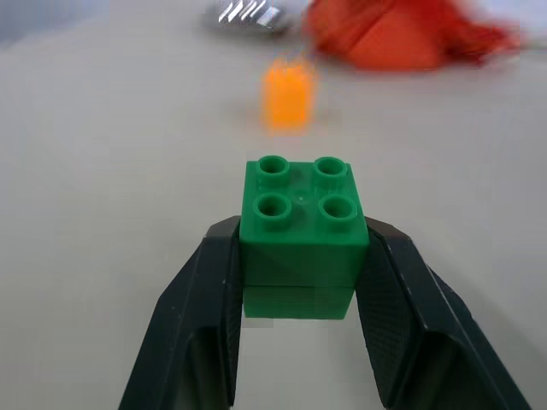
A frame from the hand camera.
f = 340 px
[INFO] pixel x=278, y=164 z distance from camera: 9.8 centimetres
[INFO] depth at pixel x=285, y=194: 9.3 centimetres
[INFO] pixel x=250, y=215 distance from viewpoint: 8.7 centimetres
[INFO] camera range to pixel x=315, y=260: 8.3 centimetres
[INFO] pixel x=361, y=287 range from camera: 8.6 centimetres
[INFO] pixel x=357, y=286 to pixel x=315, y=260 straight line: 1.5 centimetres
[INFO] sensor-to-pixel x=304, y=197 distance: 9.2 centimetres
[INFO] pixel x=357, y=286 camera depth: 8.9 centimetres
